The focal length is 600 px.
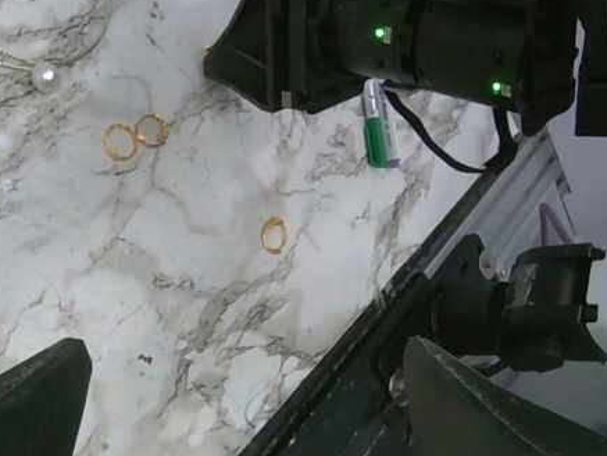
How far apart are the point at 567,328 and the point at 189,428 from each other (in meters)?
0.268

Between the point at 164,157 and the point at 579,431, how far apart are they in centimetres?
32.0

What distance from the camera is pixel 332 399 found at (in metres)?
0.447

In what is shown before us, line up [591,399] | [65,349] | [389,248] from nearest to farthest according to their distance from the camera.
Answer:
[65,349], [389,248], [591,399]

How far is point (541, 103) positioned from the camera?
0.264 m

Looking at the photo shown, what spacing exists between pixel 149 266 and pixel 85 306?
1.84 inches

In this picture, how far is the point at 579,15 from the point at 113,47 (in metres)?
0.252

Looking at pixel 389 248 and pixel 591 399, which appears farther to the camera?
pixel 591 399

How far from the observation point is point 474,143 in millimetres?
634

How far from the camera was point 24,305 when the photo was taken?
0.301 meters

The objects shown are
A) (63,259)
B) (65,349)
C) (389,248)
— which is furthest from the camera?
(389,248)

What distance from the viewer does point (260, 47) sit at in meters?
0.344

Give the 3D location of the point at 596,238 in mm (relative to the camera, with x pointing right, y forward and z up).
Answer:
(365, 768, -14)

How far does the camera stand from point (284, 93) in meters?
0.330

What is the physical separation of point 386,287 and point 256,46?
0.241m

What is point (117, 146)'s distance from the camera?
352mm

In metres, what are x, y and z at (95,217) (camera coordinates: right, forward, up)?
(-0.118, 0.335, 0.006)

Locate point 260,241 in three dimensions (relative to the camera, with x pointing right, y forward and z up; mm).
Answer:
(-30, 417, -10)

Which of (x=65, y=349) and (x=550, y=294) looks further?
(x=550, y=294)

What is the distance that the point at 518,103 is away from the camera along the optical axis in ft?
0.848

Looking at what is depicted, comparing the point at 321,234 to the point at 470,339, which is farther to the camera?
the point at 470,339

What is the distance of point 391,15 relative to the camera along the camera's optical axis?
27.9 centimetres

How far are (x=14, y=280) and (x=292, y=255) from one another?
19.6 cm
